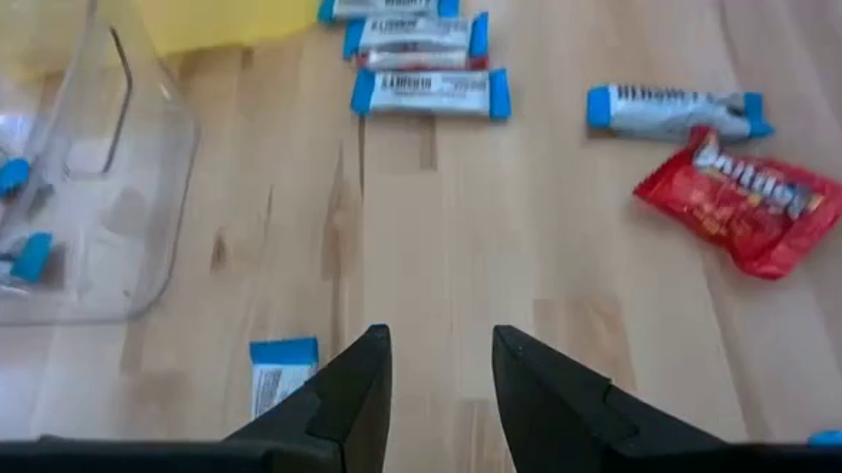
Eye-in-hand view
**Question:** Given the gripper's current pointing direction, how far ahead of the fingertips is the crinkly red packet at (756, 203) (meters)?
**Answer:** Approx. 0.127 m

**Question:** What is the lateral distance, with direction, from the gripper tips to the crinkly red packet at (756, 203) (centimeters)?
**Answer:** Right by 16.4 cm

